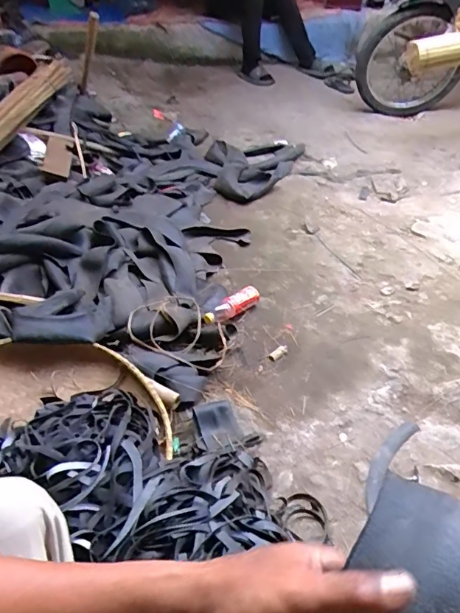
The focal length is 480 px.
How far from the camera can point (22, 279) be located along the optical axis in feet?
4.055

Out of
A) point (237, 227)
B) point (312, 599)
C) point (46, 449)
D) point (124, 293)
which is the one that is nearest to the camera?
point (312, 599)

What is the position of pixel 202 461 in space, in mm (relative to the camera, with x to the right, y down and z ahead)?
(-56, 313, 970)

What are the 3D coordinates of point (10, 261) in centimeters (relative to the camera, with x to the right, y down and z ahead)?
(-55.0, -11.4, 120.4)

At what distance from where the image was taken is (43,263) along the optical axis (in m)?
1.247

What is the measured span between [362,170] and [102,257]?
3.880 ft

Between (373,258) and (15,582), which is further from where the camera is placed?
(373,258)

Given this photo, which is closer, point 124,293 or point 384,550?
point 384,550

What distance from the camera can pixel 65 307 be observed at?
108.8cm

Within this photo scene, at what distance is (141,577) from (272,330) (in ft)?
3.328

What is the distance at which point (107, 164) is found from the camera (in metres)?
1.647

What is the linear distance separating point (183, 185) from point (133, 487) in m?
1.185

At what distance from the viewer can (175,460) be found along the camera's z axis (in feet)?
3.018

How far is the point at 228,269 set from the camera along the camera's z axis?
146.4 centimetres

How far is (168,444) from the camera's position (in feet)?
3.116

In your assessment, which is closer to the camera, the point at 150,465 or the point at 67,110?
the point at 150,465

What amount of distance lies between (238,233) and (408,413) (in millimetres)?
777

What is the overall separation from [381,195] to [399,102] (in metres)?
0.801

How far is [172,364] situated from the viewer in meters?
1.134

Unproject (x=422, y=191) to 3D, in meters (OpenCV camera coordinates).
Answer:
(0.731, -0.435, 1.820)

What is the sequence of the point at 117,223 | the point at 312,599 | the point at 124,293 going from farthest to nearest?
the point at 117,223 > the point at 124,293 > the point at 312,599

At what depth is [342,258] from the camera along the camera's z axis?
1.538 m

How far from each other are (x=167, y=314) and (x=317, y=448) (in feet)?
1.585
